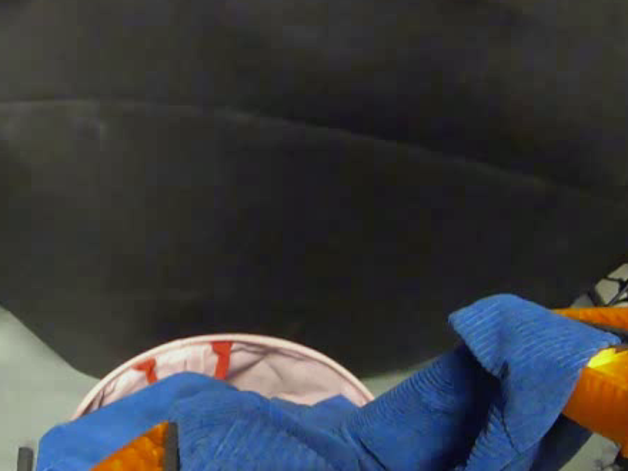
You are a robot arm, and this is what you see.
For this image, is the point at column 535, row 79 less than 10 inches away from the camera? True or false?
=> false
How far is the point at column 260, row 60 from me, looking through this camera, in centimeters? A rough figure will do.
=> about 44 centimeters
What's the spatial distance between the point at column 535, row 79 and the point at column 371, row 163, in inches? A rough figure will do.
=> about 10 inches
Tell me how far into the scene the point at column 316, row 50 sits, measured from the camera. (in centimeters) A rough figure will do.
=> about 44 centimeters
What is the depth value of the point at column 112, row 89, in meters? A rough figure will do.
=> about 0.42 meters
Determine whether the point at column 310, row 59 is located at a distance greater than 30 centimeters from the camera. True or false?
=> true
